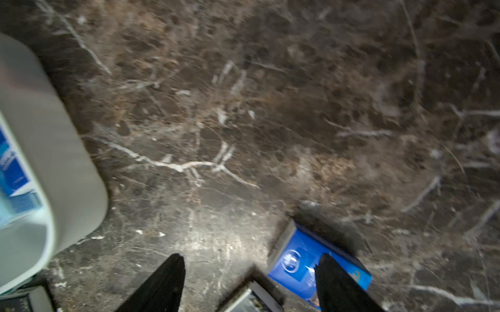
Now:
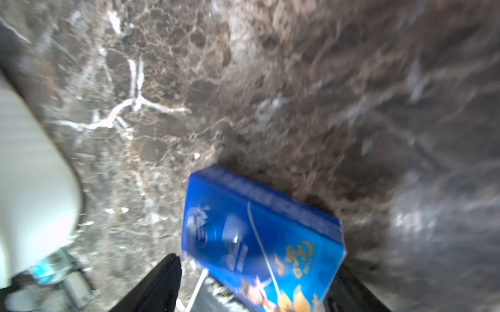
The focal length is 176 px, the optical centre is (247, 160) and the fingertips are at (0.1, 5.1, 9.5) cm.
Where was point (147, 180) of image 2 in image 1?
[201, 218]
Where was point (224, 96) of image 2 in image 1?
[285, 189]
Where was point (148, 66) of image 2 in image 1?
[237, 152]
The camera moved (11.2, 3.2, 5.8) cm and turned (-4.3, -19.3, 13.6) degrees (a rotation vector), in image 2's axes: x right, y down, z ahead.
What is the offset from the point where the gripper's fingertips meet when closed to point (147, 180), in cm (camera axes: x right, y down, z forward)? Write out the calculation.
Match in image 1: (201, 218)
Lens distortion: small
With the camera's turn undone = (201, 218) rotated by (4.3, 19.3, -13.6) degrees = (274, 205)
Disparity in x = 274 - 147 = 127 px
Pixels from centre = 274 - 247 = 27 px
Depth = (focal length * move right - pixels from centre * move ahead) / disparity = (176 * 11.2 - 27 * 5.8) / 127 = (1971.2 - 156.6) / 127 = 1814.6 / 127 = 14.3 cm
Right of the camera = (x - centre x) * depth / focal length = (147 - 247) * 14.3 / 176 = -8.1 cm
Down from the camera = (y - centre y) * depth / focal length = (180 - 160) * 14.3 / 176 = 1.6 cm
Offset = (right, down, depth) - fingertips = (-8.1, 1.6, 14.3) - (0.1, 5.1, 9.5) = (-8.2, -3.5, 4.8) cm
Between the fingers? no
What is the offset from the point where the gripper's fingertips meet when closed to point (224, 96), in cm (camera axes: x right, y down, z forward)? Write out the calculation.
Match in image 1: (285, 189)
Lens distortion: small
With the camera's turn undone = (285, 189) rotated by (4.3, 19.3, -13.6) degrees = (359, 160)
Disparity in x = 359 - 224 = 135 px
Pixels from centre = 359 - 247 = 112 px
Depth = (focal length * move right - pixels from centre * move ahead) / disparity = (176 * 11.2 - 112 * 5.8) / 135 = (1971.2 - 649.6) / 135 = 1321.6 / 135 = 9.8 cm
Right of the camera: about -1.3 cm
Down from the camera: about -3.3 cm
Offset = (right, down, depth) - fingertips = (-1.3, -3.3, 9.8) - (0.1, 5.1, 9.5) = (-1.4, -8.4, 0.3) cm
Between the fingers? no
